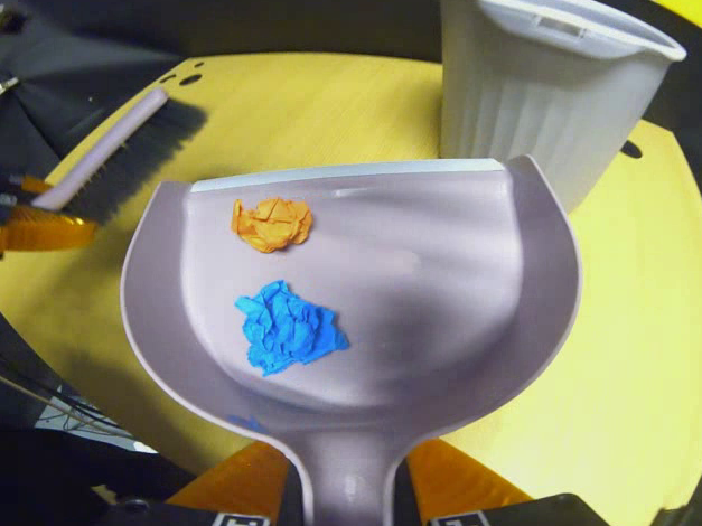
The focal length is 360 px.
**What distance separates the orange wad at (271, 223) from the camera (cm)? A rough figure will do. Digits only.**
17

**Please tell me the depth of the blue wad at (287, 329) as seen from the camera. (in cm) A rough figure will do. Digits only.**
16

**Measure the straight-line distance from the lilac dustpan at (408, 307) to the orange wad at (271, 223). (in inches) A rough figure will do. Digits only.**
3

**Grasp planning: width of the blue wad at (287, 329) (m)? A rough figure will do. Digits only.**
0.04

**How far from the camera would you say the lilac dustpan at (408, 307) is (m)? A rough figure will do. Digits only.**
0.16

